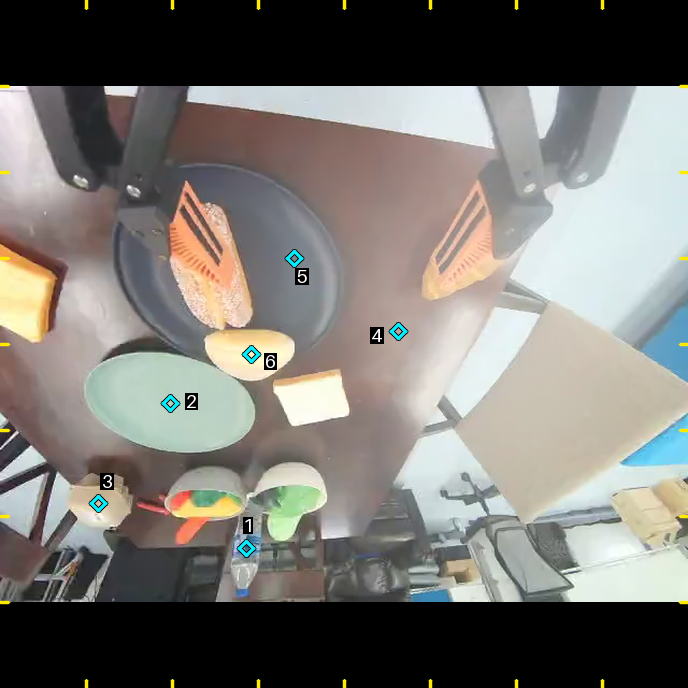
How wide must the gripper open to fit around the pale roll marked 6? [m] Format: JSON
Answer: {"value_m": 0.067}
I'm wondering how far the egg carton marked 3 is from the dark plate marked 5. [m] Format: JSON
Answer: {"value_m": 0.659}
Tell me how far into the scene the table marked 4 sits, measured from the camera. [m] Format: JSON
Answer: {"value_m": 0.391}
